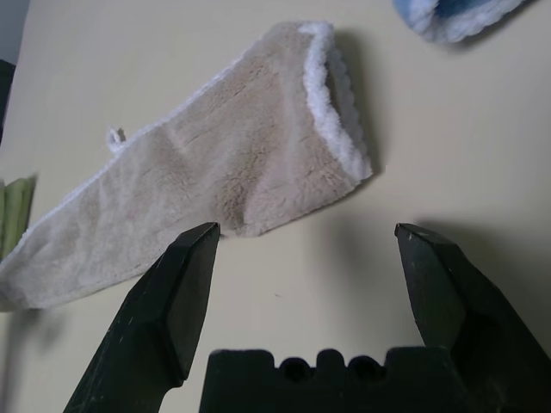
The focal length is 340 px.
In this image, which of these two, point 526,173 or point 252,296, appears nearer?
point 526,173

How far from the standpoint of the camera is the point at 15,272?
357 mm

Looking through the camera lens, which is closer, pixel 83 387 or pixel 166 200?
pixel 83 387

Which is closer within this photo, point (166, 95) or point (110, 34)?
point (166, 95)

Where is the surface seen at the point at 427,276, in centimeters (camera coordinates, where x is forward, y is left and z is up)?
(9.8, -4.6, -2.0)

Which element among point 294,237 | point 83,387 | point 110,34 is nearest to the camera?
point 83,387

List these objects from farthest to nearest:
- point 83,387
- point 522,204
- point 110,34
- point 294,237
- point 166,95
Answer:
1. point 110,34
2. point 166,95
3. point 294,237
4. point 522,204
5. point 83,387

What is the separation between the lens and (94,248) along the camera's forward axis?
0.930ft

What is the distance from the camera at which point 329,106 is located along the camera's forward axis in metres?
0.147

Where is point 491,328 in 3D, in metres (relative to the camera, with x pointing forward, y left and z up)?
(0.073, -0.048, -0.026)

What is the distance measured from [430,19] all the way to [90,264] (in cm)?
28.6

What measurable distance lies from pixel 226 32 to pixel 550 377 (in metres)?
0.260

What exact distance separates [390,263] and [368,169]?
0.134ft

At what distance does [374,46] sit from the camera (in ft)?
0.567

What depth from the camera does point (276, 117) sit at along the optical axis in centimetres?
17.4

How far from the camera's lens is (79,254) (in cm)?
29.8

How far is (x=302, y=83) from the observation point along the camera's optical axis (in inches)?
6.20

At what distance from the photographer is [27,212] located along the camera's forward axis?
46.7 centimetres

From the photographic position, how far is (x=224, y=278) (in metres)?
0.200

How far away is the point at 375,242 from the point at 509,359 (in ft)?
0.269

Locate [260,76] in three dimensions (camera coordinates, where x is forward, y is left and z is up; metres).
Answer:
(0.186, 0.005, 0.072)

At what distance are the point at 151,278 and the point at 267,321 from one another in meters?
0.100

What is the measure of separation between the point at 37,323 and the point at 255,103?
350 mm
